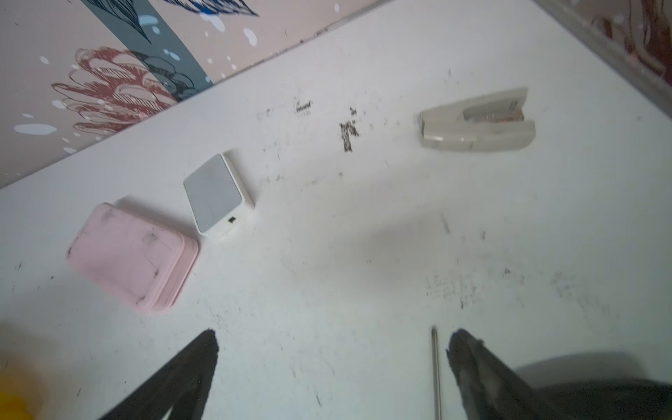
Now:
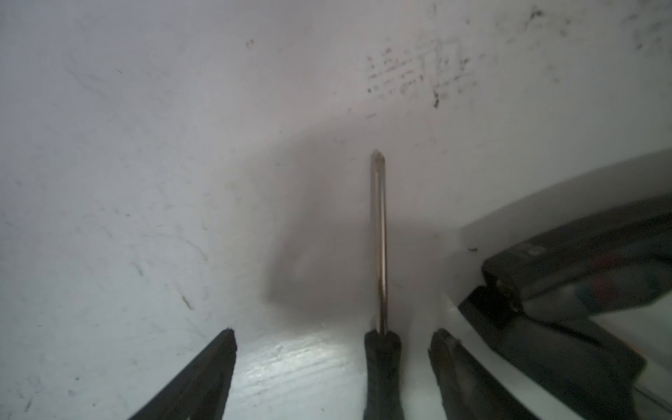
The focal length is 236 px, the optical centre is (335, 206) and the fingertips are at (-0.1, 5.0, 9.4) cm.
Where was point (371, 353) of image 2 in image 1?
out of view
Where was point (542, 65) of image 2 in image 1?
[514, 296]
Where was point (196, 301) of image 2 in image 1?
[324, 400]
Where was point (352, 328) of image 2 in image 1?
out of view
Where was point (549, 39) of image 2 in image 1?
[515, 284]
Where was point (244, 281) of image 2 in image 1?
[354, 392]
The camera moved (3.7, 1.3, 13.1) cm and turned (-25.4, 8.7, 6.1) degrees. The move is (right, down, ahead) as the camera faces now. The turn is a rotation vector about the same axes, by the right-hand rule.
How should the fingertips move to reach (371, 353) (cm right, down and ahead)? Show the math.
Match in image 1: out of view, so can't triangulate
Depth: about 9.9 cm
Right of the camera: about 1.5 cm
Down from the camera: about 5.8 cm
From the fingertips = (right, down, depth) - fingertips = (1.5, 5.8, 9.9) - (-0.1, 5.0, 9.4) = (1.6, 0.8, 0.5) cm
Is that point where the fingertips would close? yes
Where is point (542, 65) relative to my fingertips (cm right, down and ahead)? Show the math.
Match in image 1: (514, 296)
Lens distortion: small, but non-square pixels can throw off triangulation
Depth: about 9.3 cm
Right of the camera: about 8.2 cm
Down from the camera: about -5.2 cm
From the fingertips = (right, down, depth) - fingertips = (8.2, -5.2, 9.3) - (-0.1, 5.0, 9.4) = (8.3, -10.2, -0.1) cm
Is that point where the fingertips would close? no
